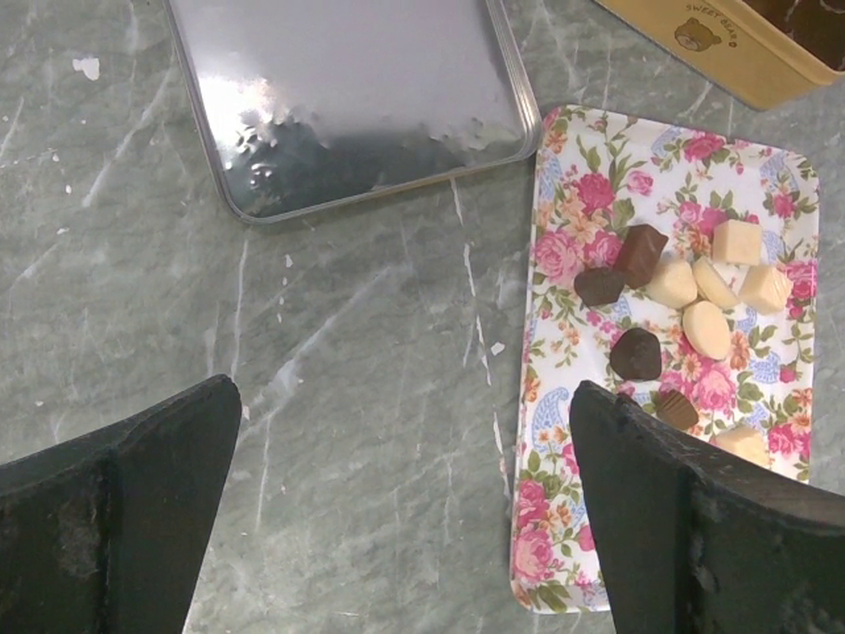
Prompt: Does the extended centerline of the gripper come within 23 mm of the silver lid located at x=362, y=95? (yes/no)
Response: No

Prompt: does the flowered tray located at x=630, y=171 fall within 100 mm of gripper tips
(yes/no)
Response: No

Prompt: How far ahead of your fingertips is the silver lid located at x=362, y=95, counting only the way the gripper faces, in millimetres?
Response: 217 mm

